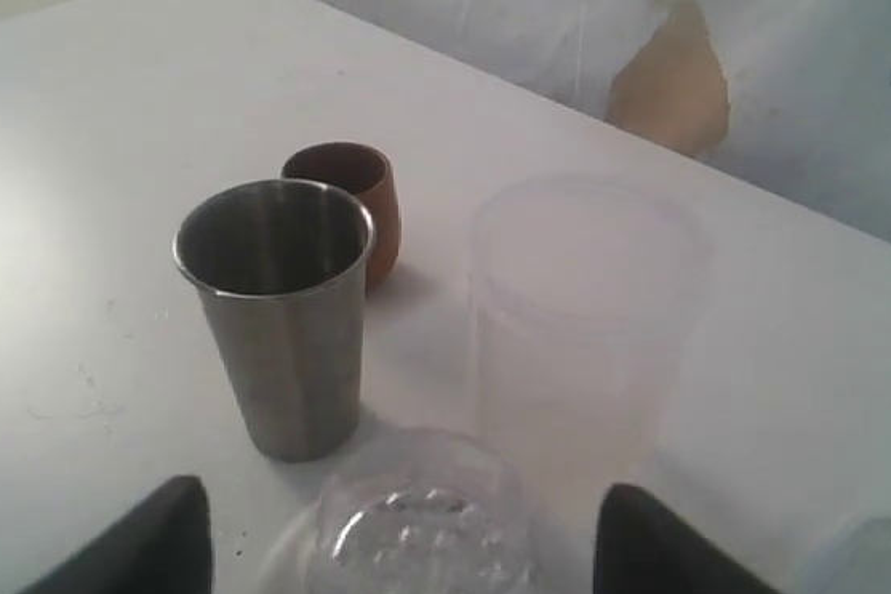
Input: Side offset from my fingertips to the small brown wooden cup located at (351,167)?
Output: Left: 0.025 metres
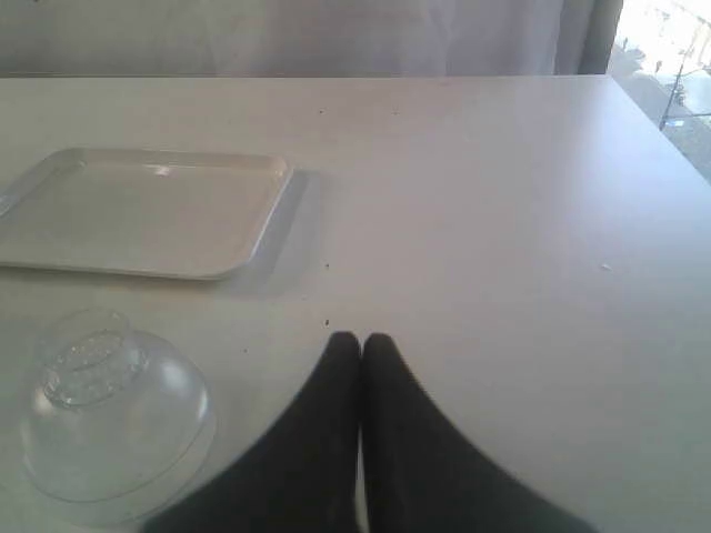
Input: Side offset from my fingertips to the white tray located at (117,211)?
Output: Left: 0.193 metres
